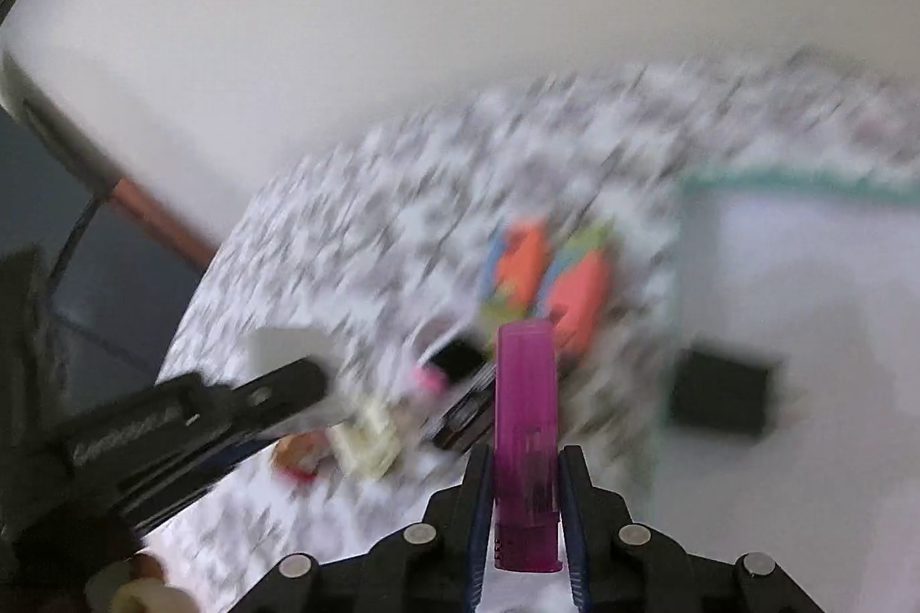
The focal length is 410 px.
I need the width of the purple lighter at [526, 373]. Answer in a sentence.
To fit around the purple lighter at [526, 373], the fingers should spread 1.8 centimeters.
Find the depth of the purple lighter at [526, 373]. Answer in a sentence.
The purple lighter at [526, 373] is at a depth of 12.4 centimeters.
